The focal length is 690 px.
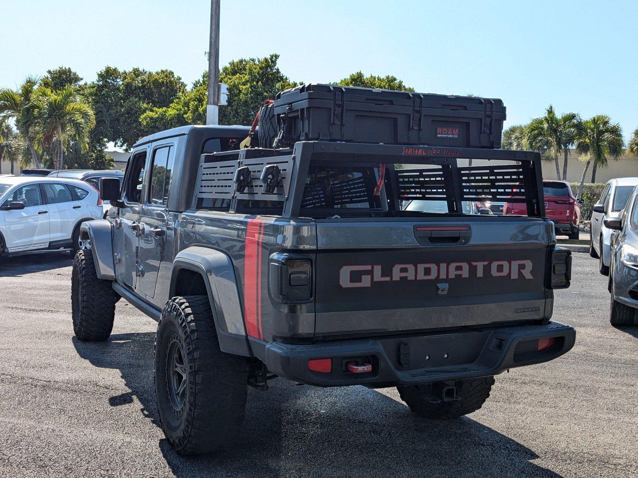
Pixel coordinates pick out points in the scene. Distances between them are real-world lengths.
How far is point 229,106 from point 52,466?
1441 inches

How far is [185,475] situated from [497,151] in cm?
252

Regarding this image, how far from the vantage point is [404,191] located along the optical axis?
5.35 meters

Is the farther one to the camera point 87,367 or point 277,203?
point 87,367

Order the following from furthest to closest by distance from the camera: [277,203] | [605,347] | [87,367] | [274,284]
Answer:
1. [605,347]
2. [87,367]
3. [277,203]
4. [274,284]

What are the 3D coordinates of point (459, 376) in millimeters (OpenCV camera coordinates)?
(745, 732, 3678)

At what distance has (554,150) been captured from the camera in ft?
128

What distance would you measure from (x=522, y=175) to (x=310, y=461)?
2.16 meters

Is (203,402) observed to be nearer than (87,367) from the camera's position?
Yes

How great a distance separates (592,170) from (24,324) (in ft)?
139

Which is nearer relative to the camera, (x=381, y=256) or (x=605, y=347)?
(x=381, y=256)

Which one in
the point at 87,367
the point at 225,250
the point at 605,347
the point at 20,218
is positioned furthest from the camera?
the point at 20,218

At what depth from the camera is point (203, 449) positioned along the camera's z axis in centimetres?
388

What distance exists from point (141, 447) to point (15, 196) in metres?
9.90

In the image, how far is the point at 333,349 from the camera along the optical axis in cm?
335

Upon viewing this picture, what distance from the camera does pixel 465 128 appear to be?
430 centimetres

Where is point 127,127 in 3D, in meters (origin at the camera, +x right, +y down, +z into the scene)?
(-14.87, -8.66, 53.59)

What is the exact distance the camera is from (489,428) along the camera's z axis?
15.1ft

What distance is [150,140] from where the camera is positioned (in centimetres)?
574

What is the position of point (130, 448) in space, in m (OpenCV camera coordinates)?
(-1.14, 1.26, 4.16)

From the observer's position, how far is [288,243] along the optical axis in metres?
3.32

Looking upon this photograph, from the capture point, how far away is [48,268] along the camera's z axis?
12586 millimetres

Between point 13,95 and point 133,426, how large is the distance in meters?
27.4
